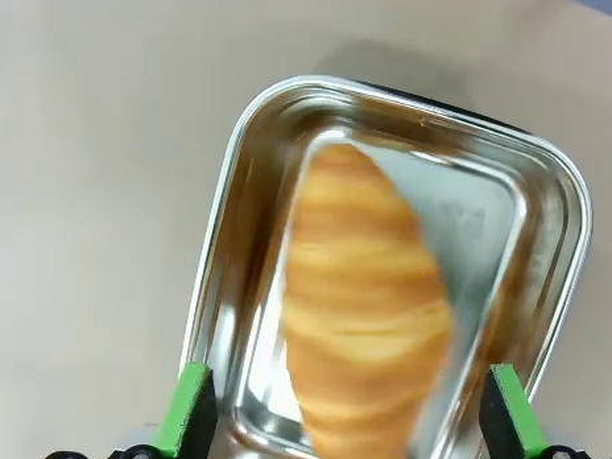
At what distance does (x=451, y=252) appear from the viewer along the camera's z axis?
0.199 m

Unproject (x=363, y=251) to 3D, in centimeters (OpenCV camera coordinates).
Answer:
(2.0, 0.8, 16.4)

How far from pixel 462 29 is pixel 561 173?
83mm

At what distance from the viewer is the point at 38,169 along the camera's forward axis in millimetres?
246

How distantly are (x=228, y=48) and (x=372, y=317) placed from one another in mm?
138

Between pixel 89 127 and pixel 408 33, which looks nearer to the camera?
pixel 408 33

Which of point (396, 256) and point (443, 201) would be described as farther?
point (443, 201)

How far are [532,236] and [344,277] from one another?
8.3 cm

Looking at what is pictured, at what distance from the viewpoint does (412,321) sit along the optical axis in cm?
16.7

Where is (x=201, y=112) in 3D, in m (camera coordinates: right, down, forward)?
(-0.050, -0.055, 0.219)

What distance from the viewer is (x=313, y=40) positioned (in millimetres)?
202

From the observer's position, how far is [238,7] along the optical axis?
20.7 cm

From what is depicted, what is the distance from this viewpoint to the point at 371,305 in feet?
0.541

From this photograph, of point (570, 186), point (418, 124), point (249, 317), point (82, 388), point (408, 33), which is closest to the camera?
point (570, 186)

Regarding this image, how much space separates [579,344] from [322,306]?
12.8cm

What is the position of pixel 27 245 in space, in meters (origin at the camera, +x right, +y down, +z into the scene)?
(-0.170, 0.010, 0.256)

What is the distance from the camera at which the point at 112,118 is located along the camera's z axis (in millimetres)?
230

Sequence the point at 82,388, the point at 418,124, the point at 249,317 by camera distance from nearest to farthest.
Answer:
1. the point at 418,124
2. the point at 249,317
3. the point at 82,388

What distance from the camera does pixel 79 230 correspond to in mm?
244

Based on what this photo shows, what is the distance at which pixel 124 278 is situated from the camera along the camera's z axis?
9.49 inches

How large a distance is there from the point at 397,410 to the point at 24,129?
0.823 ft

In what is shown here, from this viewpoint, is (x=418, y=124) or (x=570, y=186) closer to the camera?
(x=570, y=186)
